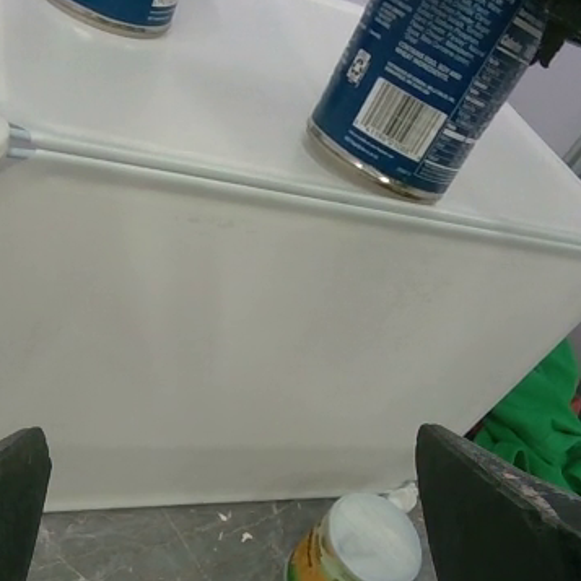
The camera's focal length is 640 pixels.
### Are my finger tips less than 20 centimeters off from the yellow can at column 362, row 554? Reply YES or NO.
NO

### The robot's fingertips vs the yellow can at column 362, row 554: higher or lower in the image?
higher

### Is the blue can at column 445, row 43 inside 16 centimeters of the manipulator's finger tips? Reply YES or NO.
NO

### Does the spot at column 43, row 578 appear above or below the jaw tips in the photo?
below

